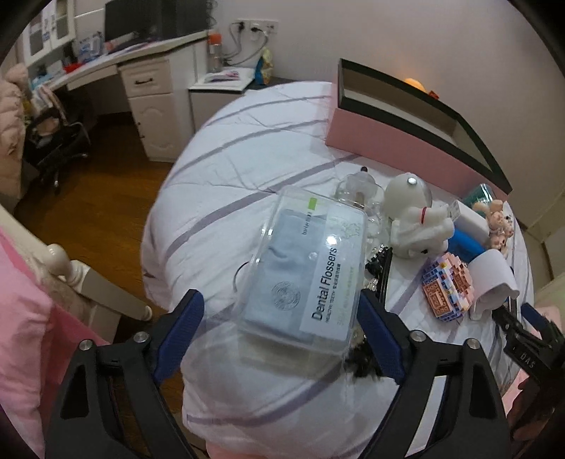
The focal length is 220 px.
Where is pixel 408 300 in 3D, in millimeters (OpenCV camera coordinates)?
(93, 49, 129)

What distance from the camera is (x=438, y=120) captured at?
0.31 metres

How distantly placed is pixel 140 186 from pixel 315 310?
4.227 ft

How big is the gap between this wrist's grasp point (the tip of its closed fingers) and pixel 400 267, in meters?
0.09

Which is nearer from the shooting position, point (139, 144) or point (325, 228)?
point (325, 228)

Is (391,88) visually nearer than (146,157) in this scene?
Yes

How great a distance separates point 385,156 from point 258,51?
4.122 ft

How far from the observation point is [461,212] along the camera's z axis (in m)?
0.14

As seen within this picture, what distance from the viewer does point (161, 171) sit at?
1130mm

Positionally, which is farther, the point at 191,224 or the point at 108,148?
the point at 108,148

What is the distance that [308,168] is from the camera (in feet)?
0.61

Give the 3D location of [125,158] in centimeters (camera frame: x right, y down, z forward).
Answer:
(-105.1, -51.7, 117.6)

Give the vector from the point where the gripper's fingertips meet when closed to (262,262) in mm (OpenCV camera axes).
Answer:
(-7, -20, -24)

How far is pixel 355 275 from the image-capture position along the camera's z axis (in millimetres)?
106

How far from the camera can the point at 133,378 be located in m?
0.04

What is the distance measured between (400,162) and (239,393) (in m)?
0.25

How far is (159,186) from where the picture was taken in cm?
106.7

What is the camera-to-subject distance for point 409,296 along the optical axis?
5.15 inches

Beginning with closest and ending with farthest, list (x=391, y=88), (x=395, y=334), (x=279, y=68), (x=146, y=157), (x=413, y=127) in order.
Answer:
(x=395, y=334) → (x=413, y=127) → (x=391, y=88) → (x=279, y=68) → (x=146, y=157)

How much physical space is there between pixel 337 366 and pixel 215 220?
0.402ft

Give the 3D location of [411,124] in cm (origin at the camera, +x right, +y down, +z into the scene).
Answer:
(13.3, -10.7, 16.5)

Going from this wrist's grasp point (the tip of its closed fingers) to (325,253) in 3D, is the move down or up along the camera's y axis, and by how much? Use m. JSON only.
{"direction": "up", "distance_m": 0.024}

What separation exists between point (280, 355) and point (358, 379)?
51 millimetres

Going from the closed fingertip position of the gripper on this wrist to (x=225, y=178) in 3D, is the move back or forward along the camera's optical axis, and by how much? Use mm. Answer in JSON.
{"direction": "forward", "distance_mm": 37}

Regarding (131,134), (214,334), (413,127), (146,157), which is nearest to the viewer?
(214,334)

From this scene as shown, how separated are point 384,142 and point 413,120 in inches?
8.17

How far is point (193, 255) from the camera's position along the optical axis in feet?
0.43
